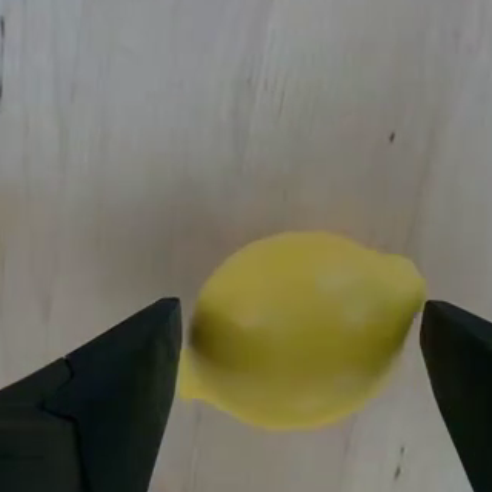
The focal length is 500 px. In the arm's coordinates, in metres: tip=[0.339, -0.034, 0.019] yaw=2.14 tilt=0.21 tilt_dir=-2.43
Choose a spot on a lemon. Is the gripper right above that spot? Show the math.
Lemon: at (305, 325)
Where the gripper would land: (292, 324)
Offset right in the picture: about 0.002 m
Offset up in the picture: about 0.002 m
Picture right, in the arm's axes = (cos(yaw), sin(yaw)) = (cos(2.14), sin(2.14)) = (-0.539, 0.842)
Picture up, in the arm's axes = (-sin(yaw), cos(yaw)) = (-0.842, -0.539)
Move = offset right * picture right + offset up * picture up = 0.002 * (-0.539, 0.842) + 0.002 * (-0.842, -0.539) = (-0.003, 0.001) m
New position = tip + move = (0.339, -0.034) + (-0.003, 0.001) = (0.336, -0.033) m
Length of the move = sqrt((-0.003)^2 + 0.001^2) = 0.003 m
Lined up (within 0.02 m)? 0.003 < 0.02, so yes
